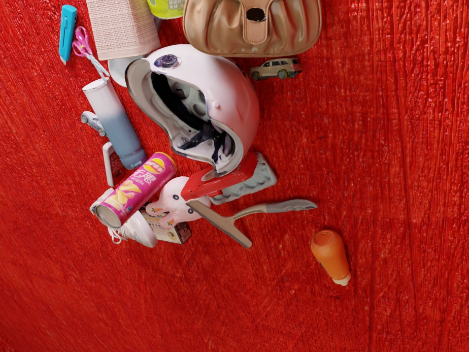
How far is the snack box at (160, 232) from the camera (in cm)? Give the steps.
Edges: (139, 210), (190, 230)
True size across the line of sight ≈ 14.4 cm
Apparent size = √((190 − 139)² + (230 − 210)²) = 55 px
Focal length ≈ 470 px
Distance = focal length × true size ÷ apparent size = 470 × 14.4 ÷ 55 = 123.1 cm
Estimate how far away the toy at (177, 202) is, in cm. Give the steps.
Edges: (188, 177), (153, 216)
True size across the line of sight ≈ 12.5 cm
Apparent size = √((188 − 153)² + (216 − 177)²) = 52 px
Distance = focal length × true size ÷ apparent size = 470 × 12.5 ÷ 52 = 113.0 cm
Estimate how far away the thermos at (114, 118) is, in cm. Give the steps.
Edges: (93, 81), (139, 166)
True size across the line of sight ≈ 22.3 cm
Apparent size = √((139 − 93)² + (166 − 81)²) = 97 px
Distance = focal length × true size ÷ apparent size = 470 × 22.3 ÷ 97 = 108.1 cm
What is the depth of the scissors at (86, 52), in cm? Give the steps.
Edges: (76, 27), (106, 83)
True size across the line of sight ≈ 13.6 cm
Apparent size = √((106 − 76)² + (83 − 27)²) = 64 px
Distance = focal length × true size ÷ apparent size = 470 × 13.6 ÷ 64 = 99.9 cm
